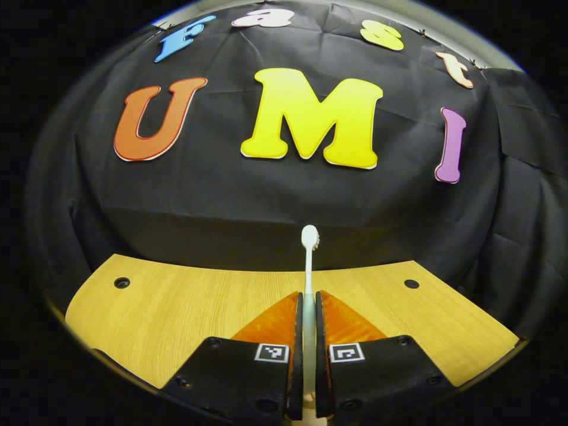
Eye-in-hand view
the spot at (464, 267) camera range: 46.6 centimetres
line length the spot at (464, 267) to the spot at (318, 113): 83.1 centimetres
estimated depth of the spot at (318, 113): 38.1 centimetres
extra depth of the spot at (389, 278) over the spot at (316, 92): 6.7 centimetres
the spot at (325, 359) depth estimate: 5.9 centimetres
